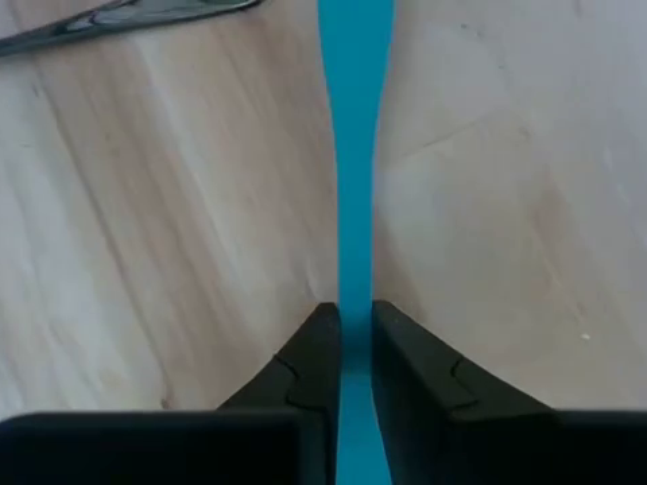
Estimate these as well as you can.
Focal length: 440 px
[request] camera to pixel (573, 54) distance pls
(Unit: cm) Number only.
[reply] 11.3
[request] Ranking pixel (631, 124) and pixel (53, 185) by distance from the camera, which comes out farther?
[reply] pixel (53, 185)
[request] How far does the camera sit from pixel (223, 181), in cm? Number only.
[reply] 12.6
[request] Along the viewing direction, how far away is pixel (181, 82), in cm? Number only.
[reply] 12.8
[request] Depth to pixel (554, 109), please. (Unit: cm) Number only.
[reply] 11.3
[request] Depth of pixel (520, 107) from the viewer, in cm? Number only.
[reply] 11.5
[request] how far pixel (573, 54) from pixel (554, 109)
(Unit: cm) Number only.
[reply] 1.5
